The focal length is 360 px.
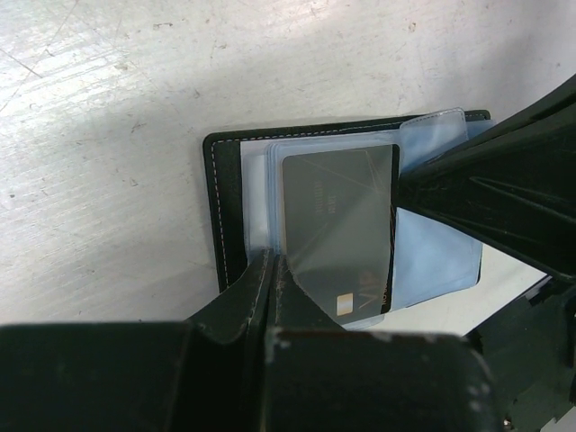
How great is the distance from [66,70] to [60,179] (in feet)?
0.115

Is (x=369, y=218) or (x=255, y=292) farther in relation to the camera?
(x=369, y=218)

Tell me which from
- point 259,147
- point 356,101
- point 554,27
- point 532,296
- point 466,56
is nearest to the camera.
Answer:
point 259,147

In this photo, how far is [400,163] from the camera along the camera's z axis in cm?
16.7

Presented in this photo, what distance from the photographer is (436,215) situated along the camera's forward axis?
0.160 metres

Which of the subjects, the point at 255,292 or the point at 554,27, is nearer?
the point at 255,292

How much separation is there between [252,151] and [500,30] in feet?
0.507

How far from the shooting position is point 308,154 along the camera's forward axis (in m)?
0.145

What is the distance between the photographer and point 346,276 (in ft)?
0.545

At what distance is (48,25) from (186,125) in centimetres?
5.0

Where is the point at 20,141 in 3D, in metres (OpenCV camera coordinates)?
(-0.084, -0.025, 0.111)

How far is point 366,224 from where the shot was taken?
163 mm

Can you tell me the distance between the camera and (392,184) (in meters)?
0.164

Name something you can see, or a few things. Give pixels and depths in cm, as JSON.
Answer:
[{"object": "grey credit card", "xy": [337, 225], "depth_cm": 15.7}]

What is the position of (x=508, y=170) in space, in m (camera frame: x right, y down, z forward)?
(0.087, -0.019, 0.138)

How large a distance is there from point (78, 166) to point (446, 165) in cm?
14.1

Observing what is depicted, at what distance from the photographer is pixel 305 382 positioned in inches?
1.21

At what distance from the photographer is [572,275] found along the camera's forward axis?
0.451 ft
